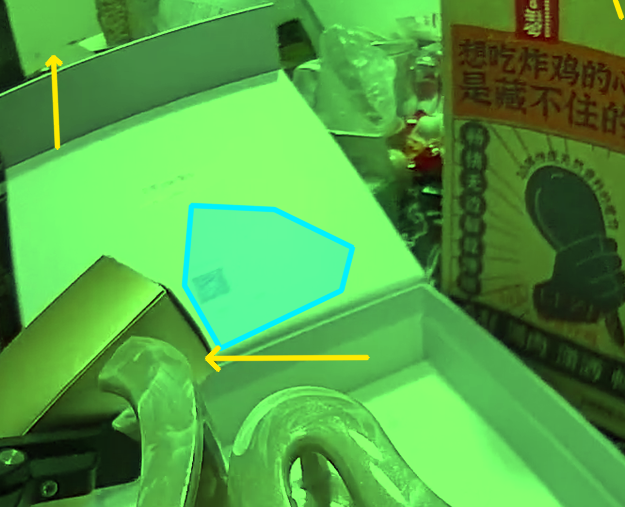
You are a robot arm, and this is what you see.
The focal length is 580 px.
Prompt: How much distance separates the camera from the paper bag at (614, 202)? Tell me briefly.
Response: Depth: 22.4 centimetres.

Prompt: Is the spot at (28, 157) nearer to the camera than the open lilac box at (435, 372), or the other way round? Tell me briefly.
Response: Closer: the open lilac box at (435, 372)

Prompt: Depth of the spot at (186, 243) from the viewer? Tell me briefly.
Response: Approximately 33.5 centimetres.

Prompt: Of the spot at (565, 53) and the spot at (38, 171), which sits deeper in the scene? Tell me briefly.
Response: I think the spot at (38, 171).

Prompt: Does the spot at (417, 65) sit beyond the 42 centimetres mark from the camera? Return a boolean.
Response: True

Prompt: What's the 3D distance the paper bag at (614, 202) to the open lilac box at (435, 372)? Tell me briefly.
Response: Looks like 15.3 centimetres.

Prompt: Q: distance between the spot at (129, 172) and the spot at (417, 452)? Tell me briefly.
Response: 25.4 centimetres

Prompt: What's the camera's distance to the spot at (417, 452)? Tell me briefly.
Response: 28.3 centimetres.

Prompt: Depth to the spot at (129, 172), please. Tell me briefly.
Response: The depth is 37.3 centimetres.

